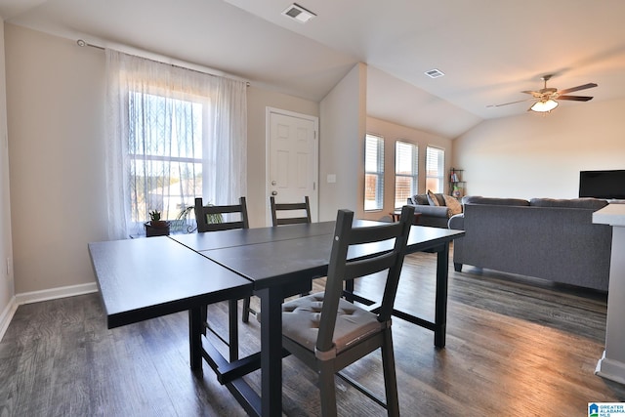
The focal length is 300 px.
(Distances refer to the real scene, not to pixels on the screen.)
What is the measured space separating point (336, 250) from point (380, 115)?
5411mm

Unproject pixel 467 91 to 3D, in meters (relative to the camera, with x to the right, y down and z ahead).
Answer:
(2.74, -2.08, 5.34)

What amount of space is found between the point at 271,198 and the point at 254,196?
1.76 m

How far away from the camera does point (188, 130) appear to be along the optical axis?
3.38 meters

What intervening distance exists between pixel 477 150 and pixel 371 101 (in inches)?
154

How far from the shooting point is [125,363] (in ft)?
5.78

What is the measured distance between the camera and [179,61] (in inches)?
128

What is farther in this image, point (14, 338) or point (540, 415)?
point (14, 338)

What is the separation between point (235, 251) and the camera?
137 cm

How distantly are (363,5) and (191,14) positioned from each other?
1615mm

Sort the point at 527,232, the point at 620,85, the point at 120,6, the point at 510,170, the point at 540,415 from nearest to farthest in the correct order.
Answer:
the point at 540,415
the point at 120,6
the point at 527,232
the point at 620,85
the point at 510,170

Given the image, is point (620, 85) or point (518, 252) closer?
point (518, 252)

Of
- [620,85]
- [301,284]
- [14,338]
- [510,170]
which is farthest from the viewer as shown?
[510,170]

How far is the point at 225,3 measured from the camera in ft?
9.25

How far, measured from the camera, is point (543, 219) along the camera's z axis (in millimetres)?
2982

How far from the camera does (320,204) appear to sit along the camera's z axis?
462cm

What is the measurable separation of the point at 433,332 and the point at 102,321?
8.15 feet

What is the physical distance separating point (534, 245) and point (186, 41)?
4.10 meters

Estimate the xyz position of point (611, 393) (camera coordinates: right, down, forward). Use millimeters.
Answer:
(1507, 930, 1519)

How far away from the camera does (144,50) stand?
9.95 feet

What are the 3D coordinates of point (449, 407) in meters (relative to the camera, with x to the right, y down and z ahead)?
(0.64, 0.94, 1.42)

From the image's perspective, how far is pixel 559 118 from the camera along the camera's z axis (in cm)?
640

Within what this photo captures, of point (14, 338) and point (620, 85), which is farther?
point (620, 85)
